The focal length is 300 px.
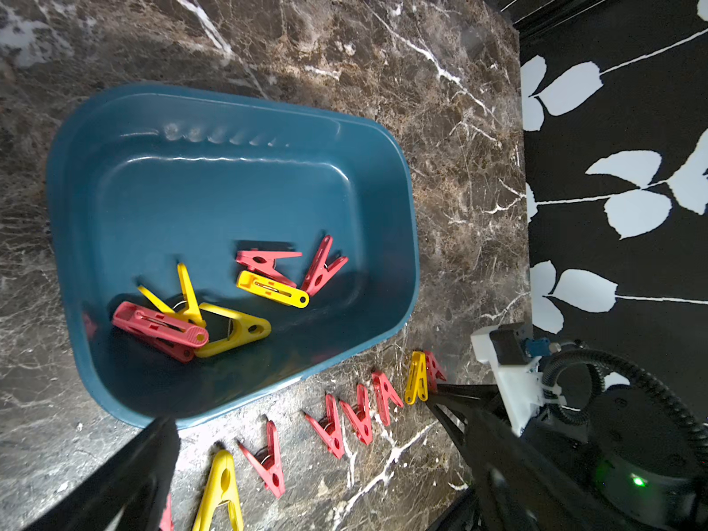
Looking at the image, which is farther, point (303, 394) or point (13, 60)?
point (303, 394)

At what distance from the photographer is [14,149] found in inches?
5.59

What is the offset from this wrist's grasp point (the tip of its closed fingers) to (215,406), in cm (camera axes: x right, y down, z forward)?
(-6.4, 2.4, 6.0)

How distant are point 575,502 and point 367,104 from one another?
1.113 feet

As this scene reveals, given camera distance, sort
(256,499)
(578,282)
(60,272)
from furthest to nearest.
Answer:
1. (578,282)
2. (256,499)
3. (60,272)

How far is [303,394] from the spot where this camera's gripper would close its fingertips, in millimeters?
191

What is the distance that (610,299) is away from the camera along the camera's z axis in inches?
24.07

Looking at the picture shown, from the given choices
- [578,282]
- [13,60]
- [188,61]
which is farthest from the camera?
[578,282]

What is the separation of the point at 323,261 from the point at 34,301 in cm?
19.5

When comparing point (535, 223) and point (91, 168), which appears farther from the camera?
point (535, 223)

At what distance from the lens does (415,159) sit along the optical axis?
0.39m

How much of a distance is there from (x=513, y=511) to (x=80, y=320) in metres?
0.17

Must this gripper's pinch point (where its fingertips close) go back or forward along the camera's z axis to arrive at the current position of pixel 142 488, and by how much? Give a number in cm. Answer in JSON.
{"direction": "back", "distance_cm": 2.2}

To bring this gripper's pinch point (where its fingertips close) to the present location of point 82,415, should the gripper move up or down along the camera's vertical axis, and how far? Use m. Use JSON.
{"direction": "down", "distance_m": 0.037}

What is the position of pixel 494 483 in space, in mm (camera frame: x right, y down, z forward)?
(39, 57, 90)

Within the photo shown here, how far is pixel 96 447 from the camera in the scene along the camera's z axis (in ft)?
0.55

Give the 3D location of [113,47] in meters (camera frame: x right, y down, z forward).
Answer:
(-0.156, -0.132, 0.172)

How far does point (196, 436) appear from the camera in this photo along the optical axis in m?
0.21

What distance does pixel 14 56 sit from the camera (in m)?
0.14

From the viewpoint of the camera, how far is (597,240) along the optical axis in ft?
2.01

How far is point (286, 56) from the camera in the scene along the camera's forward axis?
0.849 feet

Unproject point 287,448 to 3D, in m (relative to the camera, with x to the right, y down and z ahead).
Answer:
(-0.060, 0.150, 0.261)

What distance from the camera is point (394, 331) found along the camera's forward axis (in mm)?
254

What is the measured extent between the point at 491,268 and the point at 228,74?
46.7 cm

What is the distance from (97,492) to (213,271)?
6.58 inches

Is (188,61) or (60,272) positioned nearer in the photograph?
(60,272)

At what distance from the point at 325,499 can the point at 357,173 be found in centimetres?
29.9
